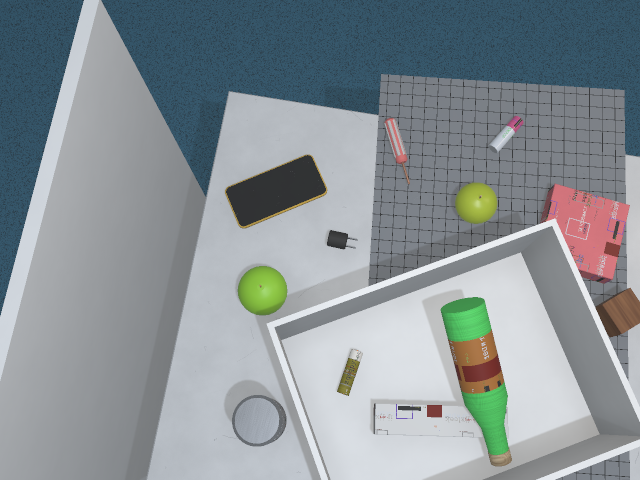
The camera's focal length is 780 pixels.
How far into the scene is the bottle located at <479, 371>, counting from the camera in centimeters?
103.4
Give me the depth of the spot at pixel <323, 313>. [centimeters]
103.8
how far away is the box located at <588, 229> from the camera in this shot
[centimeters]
115.7
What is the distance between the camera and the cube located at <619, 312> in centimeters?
111.7
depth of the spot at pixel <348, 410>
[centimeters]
113.4
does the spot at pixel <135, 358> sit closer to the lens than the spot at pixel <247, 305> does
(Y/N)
N
